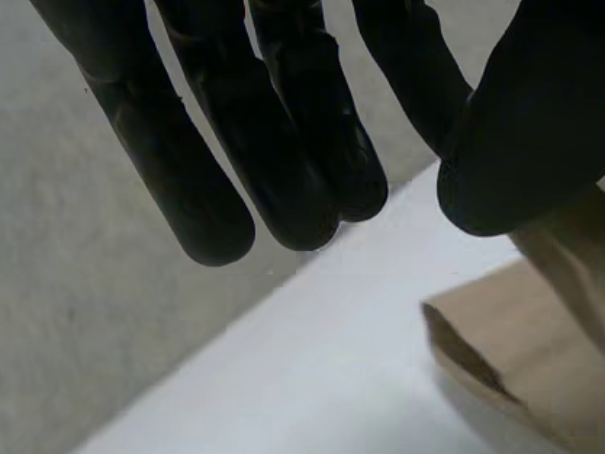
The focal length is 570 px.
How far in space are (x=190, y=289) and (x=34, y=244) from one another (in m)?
0.138

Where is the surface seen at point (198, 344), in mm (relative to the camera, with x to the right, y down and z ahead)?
(-100, 114, 561)

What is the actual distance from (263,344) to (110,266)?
155 millimetres

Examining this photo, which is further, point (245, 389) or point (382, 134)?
point (382, 134)

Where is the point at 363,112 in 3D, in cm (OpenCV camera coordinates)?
(6.7, -12.4, 62.0)

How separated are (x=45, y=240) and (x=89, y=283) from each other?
5.1 cm

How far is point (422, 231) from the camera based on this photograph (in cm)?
52.1

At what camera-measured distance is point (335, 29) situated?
0.607 m

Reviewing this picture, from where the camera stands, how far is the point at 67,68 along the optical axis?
0.519m

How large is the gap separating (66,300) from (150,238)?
0.089 m

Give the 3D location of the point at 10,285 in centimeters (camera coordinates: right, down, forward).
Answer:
(-24.4, 5.0, 50.6)

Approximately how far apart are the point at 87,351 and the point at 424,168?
39.5 centimetres

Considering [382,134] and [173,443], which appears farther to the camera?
[382,134]

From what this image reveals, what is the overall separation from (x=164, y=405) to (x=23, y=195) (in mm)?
216

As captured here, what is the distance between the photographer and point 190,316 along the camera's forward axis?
55.9 cm

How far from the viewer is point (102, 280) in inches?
20.93

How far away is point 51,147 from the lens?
0.515 m

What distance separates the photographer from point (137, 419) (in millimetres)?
513

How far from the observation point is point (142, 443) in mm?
478

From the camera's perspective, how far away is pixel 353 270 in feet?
1.749
